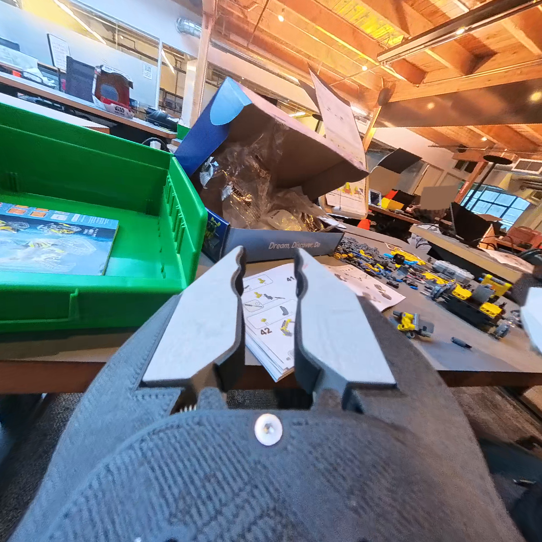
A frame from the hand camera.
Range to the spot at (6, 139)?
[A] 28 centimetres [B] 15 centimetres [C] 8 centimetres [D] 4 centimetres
[A]
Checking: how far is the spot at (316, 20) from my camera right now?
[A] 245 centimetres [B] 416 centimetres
[B]
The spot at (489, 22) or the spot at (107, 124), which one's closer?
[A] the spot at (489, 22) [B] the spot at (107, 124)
[B]
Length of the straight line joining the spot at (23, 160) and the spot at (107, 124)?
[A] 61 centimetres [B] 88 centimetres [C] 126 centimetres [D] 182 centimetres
[D]
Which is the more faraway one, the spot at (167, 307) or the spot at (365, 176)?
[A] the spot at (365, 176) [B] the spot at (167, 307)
[A]
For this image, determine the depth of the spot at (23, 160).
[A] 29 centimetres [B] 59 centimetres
[A]
